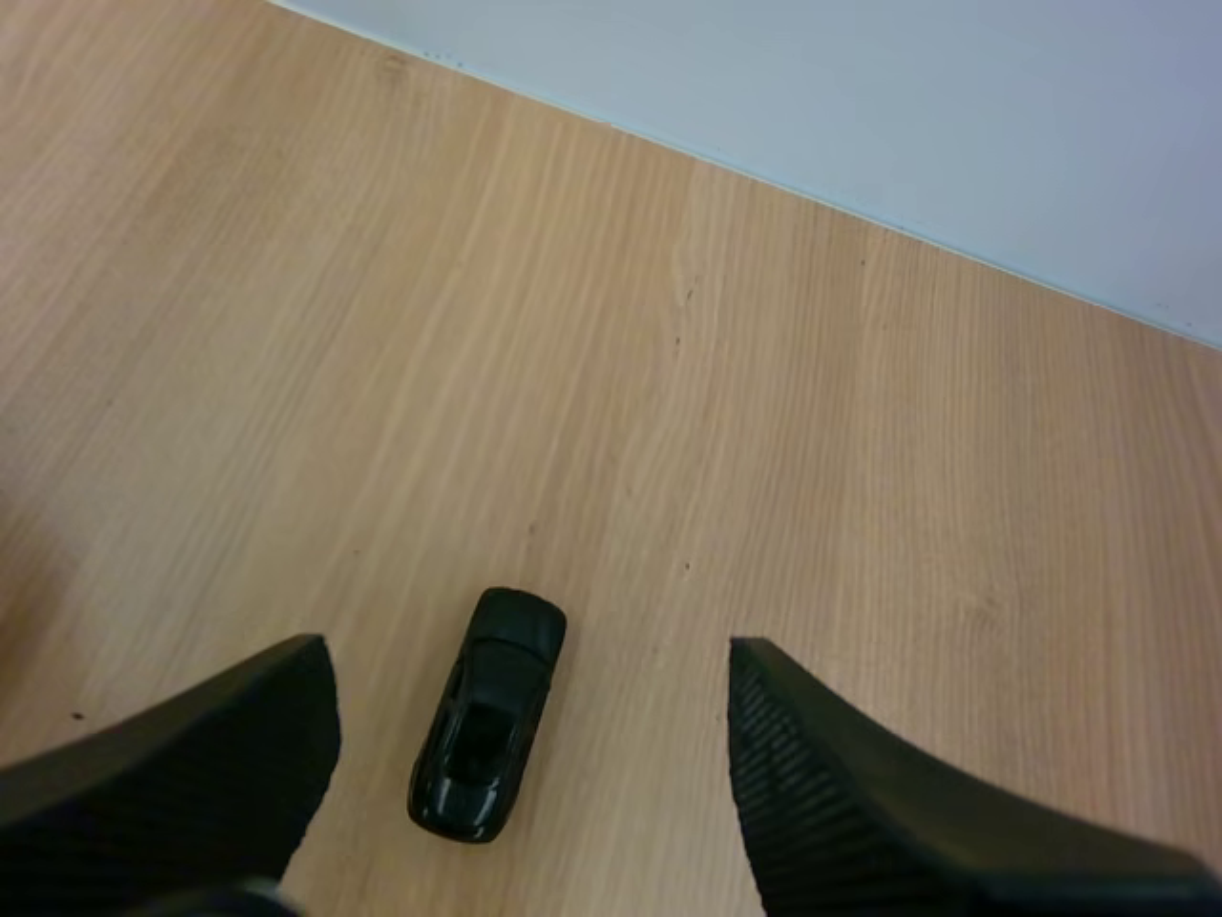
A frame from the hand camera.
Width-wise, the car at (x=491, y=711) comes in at 2.6 cm.
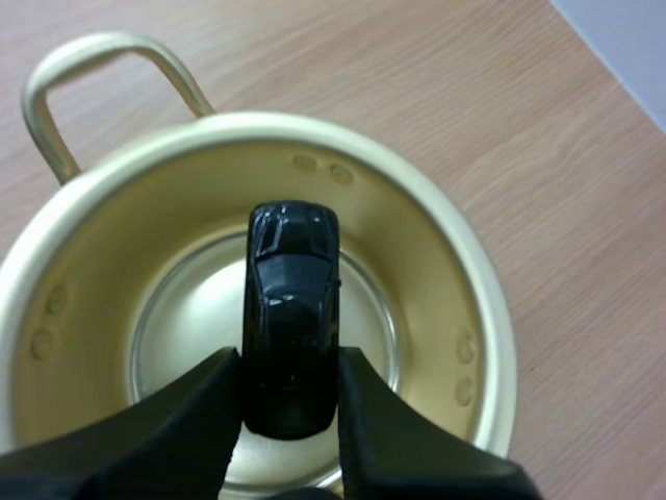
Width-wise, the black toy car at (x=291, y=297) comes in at 2.6 cm.
